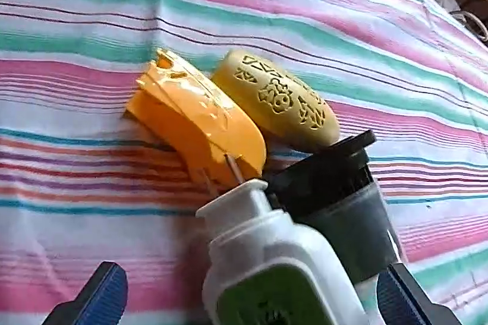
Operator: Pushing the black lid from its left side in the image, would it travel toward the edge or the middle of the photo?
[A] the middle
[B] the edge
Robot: [B] the edge
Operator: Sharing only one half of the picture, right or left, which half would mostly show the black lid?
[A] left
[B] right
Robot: [B] right
